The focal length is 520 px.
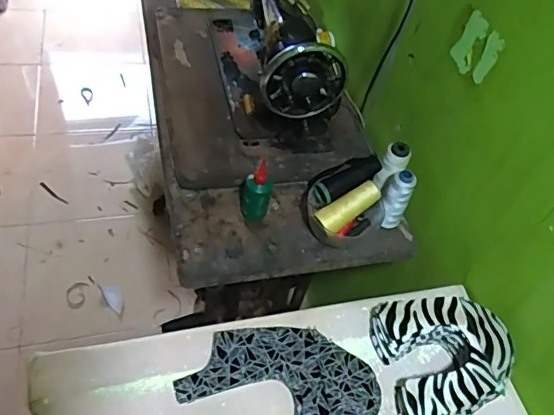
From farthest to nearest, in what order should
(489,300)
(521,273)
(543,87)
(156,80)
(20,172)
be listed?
(20,172) > (156,80) > (489,300) > (521,273) > (543,87)

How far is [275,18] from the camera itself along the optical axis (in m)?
0.880

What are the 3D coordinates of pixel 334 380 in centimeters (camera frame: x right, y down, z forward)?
(7.2, 21.5, 64.8)

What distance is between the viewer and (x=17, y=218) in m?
1.632

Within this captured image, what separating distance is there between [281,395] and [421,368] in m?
0.202

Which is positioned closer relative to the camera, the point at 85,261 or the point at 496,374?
the point at 496,374

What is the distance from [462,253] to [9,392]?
116.8 centimetres

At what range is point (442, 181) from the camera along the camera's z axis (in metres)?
0.865

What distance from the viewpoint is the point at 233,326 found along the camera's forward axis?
0.700 meters

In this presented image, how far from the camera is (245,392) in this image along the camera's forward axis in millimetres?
650

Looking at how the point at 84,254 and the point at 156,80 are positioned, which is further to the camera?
the point at 84,254

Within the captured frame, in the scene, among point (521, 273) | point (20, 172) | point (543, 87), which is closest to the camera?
point (543, 87)

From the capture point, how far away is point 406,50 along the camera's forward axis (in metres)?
0.886

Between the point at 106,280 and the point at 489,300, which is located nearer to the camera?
the point at 489,300

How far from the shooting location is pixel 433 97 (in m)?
0.848

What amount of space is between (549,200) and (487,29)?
0.250 metres

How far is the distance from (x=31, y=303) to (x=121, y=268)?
10.05 inches

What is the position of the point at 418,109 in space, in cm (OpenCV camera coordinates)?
(25.0, -17.4, 90.2)

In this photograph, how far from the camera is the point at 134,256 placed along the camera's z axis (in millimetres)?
1626

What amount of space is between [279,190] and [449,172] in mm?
283

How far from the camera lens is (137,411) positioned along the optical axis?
2.064 feet

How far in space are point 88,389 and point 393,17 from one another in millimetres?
790

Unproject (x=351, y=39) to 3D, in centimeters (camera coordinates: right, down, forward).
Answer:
(16.2, -36.4, 110.6)
